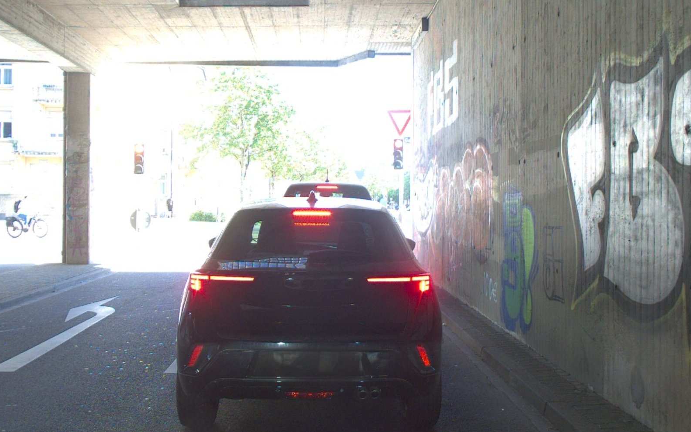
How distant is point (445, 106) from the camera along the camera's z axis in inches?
471

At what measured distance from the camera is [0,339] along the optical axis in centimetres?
776

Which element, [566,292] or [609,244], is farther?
[566,292]

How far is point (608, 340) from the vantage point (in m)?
5.39

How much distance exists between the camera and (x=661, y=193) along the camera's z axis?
4568mm

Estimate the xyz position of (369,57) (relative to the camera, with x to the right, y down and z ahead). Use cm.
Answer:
(56, -355, 1646)

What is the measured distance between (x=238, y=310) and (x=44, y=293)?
26.1 feet

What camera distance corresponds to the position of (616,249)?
5.24 meters

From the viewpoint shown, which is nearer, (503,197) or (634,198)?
(634,198)

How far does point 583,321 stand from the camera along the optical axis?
5.87m

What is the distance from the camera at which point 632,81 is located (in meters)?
4.97

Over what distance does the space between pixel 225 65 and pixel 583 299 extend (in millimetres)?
13318

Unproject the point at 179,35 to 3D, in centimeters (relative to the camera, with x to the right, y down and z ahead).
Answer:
(-347, -359, 1459)

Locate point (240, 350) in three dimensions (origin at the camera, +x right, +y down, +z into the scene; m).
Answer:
(-0.66, 0.79, 4.38)

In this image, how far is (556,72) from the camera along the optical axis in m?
6.49

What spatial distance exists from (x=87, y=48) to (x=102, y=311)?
7501 millimetres

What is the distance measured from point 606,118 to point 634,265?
1153 millimetres

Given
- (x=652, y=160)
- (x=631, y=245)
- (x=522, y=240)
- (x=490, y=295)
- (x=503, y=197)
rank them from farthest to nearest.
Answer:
(x=490, y=295), (x=503, y=197), (x=522, y=240), (x=631, y=245), (x=652, y=160)

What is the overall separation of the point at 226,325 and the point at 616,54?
3.39 m

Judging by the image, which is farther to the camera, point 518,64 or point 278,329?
point 518,64

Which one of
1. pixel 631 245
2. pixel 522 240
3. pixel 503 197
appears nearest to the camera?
pixel 631 245

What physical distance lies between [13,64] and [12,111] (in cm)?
3297

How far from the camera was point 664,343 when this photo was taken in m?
4.49
